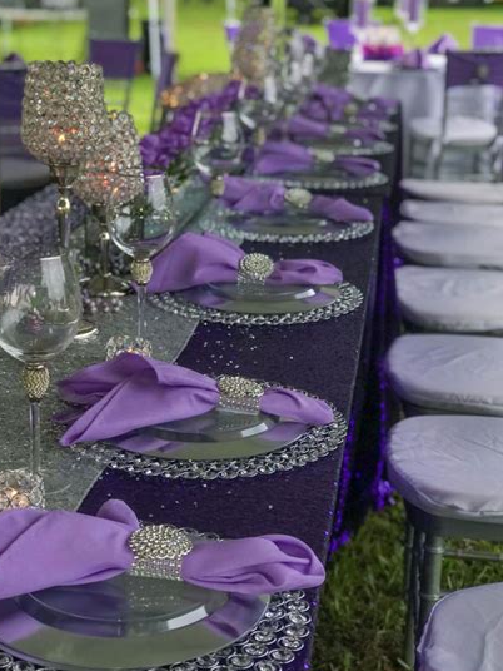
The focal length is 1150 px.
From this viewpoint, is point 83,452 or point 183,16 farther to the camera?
point 183,16

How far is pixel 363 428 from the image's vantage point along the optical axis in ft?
7.58

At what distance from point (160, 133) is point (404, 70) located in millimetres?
4334

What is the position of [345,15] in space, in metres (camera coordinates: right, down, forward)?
(1.28, -4.33, 15.49)

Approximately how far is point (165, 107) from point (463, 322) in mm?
1119

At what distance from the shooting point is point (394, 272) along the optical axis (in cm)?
275

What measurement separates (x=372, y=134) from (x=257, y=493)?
2434mm

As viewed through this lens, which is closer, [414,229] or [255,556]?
[255,556]

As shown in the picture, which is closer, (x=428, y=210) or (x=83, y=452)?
(x=83, y=452)

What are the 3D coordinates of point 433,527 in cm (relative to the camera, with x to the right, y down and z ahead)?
(25, 26, 159)

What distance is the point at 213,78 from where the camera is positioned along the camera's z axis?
3233 mm

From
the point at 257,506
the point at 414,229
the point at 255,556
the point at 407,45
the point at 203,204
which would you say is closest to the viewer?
the point at 255,556

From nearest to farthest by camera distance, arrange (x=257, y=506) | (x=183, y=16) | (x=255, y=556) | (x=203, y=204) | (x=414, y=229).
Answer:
(x=255, y=556) → (x=257, y=506) → (x=203, y=204) → (x=414, y=229) → (x=183, y=16)

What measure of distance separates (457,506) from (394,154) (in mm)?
1879

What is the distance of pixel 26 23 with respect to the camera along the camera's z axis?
53.1 feet

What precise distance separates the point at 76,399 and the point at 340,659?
1.09 metres

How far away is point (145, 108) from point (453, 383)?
802cm

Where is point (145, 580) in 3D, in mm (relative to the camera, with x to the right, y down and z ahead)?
(-80, 186, 876)

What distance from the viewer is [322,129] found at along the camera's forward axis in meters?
3.33

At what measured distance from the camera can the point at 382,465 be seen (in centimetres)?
255

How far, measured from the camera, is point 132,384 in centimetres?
120

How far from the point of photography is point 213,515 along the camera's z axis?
3.36 feet

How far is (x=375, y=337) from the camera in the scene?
2470 mm
